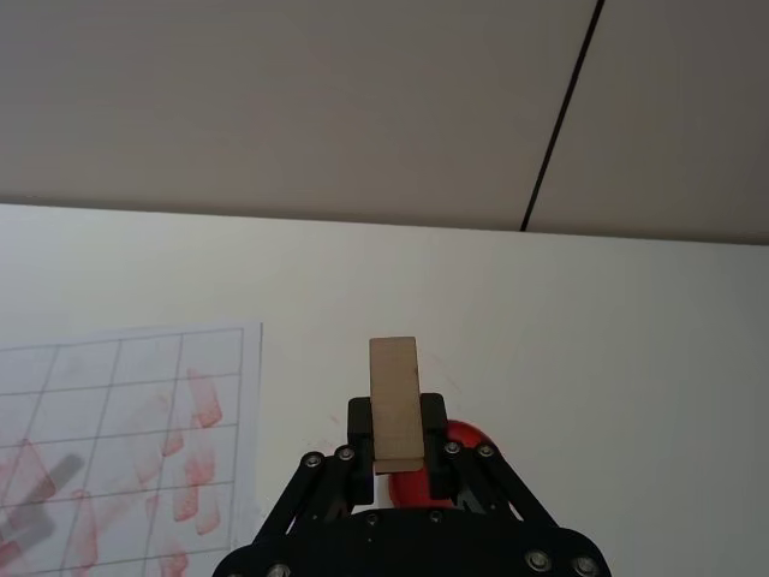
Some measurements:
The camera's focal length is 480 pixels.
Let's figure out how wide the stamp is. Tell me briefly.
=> It's about 1.7 centimetres across.
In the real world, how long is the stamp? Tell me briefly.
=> About 4.9 centimetres, I think.
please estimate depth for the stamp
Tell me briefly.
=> Maybe 17.0 centimetres.
